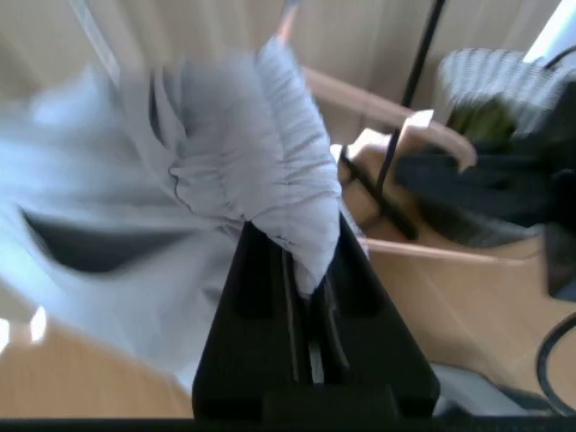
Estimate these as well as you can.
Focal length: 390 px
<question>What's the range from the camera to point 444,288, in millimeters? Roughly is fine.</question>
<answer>1236 millimetres</answer>
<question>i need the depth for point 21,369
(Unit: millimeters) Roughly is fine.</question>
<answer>1164 millimetres</answer>
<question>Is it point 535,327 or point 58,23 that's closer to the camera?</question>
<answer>point 58,23</answer>
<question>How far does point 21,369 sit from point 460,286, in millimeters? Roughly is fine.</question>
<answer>1384 millimetres</answer>
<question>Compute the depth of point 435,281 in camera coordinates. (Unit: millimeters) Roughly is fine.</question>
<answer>1247 millimetres</answer>
